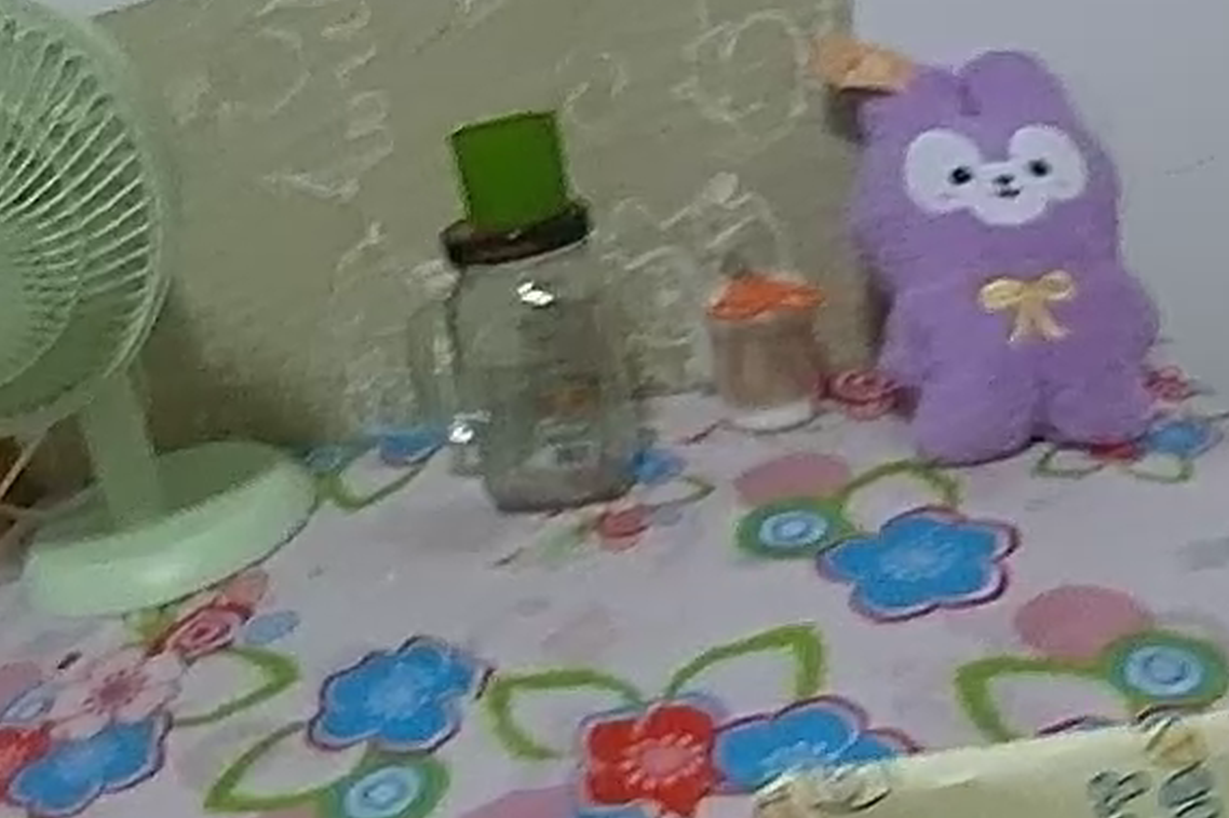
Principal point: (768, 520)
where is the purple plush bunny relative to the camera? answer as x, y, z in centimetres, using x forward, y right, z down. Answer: [61.1, 11.9, -13.9]
